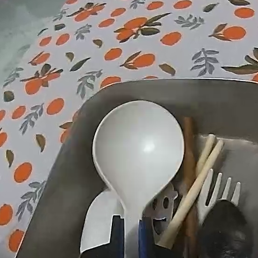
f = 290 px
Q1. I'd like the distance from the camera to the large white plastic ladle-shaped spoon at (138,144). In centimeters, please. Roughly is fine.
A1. 18 centimeters.

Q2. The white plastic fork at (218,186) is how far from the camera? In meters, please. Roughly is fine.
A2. 0.15 meters.

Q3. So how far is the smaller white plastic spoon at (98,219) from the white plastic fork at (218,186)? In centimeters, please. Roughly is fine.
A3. 7 centimeters.

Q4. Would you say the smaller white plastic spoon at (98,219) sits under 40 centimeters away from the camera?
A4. Yes.

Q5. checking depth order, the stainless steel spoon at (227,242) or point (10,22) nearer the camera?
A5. The stainless steel spoon at (227,242).

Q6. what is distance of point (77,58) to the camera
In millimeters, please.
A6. 324 millimeters.

